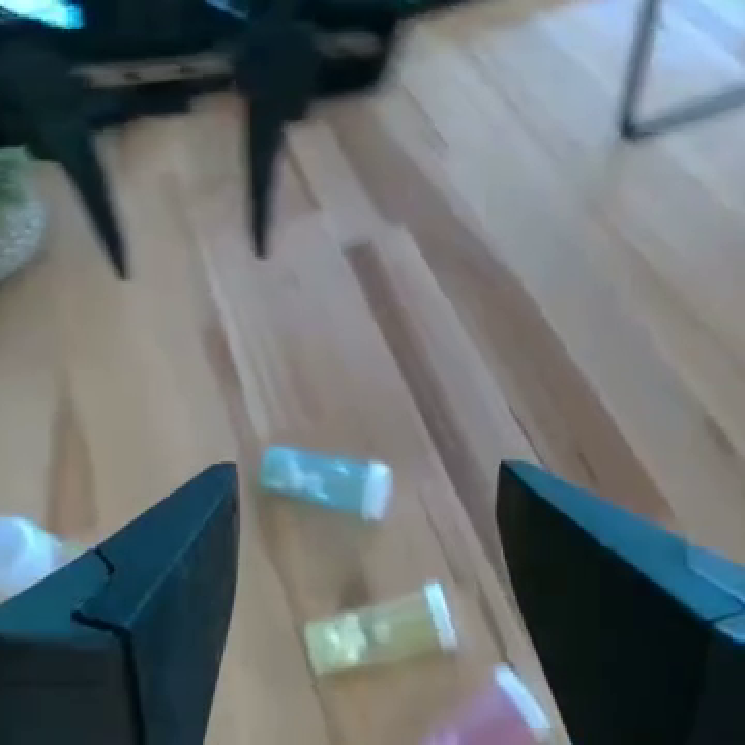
**Question:** fingertips to the pink bottle seen at x=501, y=717 under 53 cm? Write 1 for yes and 0 for no.
**Answer:** 1

**Question:** Distance from the jaw tips to the white cap seen at x=15, y=549 along the approach axis? Answer in cm.
**Answer:** 15.1 cm

**Question:** According to the camera on the gripper, do we move up or down to point at the white cap seen at x=15, y=549?
**Answer:** down

**Question:** Where does the white cap seen at x=15, y=549 sit laterally compared with the fingertips? Answer in cm.
**Answer:** left 14.3 cm

